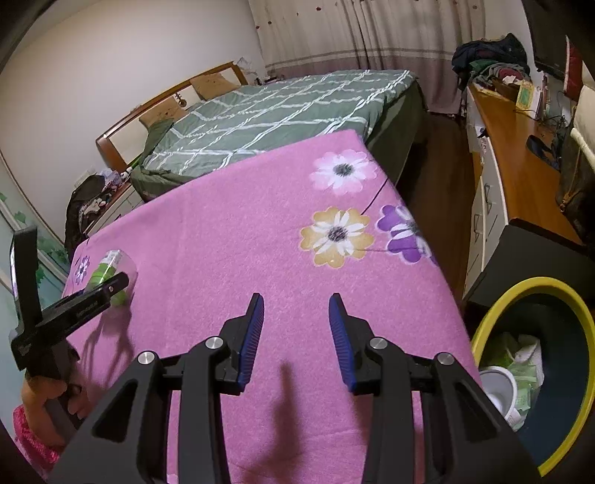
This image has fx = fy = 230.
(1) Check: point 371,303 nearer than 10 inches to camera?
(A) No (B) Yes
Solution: (B) Yes
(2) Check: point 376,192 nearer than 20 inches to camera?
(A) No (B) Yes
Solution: (B) Yes
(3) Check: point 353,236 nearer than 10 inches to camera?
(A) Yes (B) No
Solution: (A) Yes
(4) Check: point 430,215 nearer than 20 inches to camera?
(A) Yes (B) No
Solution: (B) No
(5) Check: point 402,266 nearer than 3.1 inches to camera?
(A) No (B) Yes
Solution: (A) No
